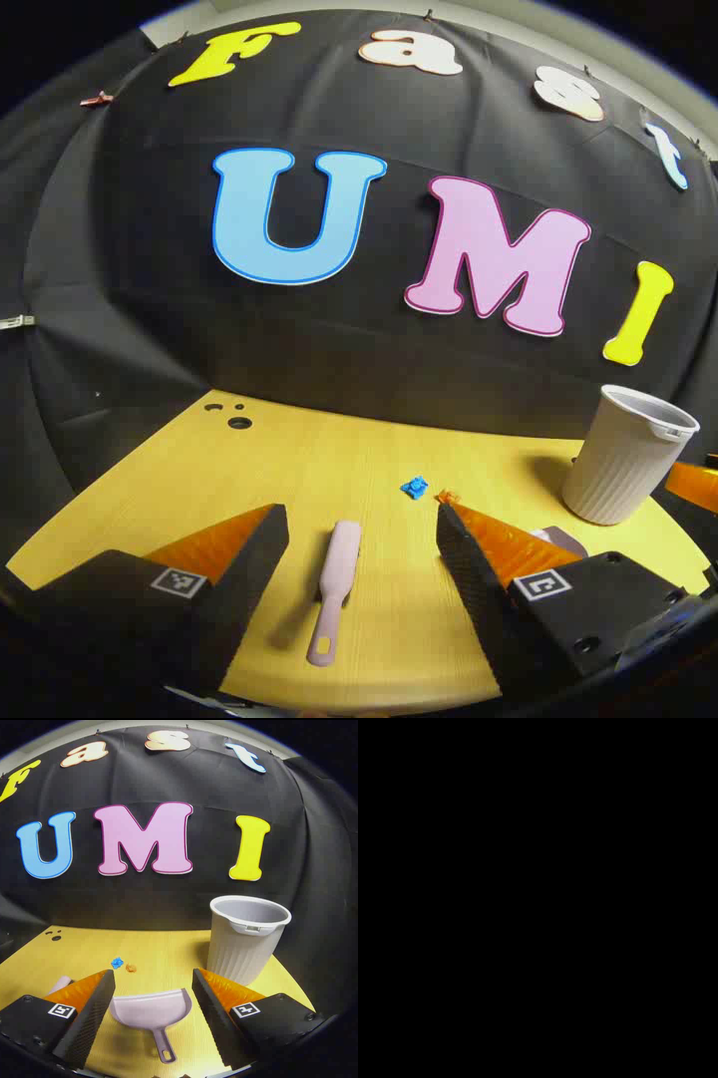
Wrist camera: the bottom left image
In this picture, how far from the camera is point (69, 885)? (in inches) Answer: around 20.7 in
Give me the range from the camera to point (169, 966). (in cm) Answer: around 49.9 cm
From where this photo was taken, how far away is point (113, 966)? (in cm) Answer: around 45.7 cm
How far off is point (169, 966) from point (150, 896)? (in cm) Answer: around 30.0 cm
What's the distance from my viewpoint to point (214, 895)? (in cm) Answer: around 64.0 cm
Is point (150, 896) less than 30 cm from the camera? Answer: nope
